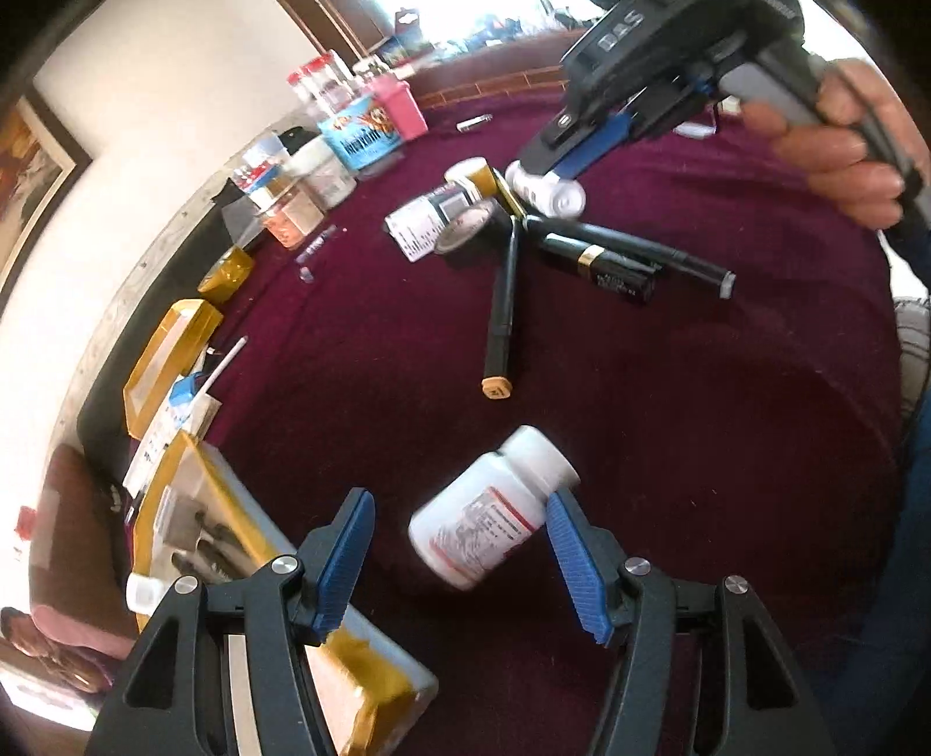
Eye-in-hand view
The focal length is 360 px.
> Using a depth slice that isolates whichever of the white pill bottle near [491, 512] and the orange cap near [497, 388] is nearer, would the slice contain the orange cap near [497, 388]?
no
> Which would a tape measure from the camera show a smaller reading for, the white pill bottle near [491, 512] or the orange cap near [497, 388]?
the white pill bottle
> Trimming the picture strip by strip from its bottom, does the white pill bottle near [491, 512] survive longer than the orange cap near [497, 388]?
no
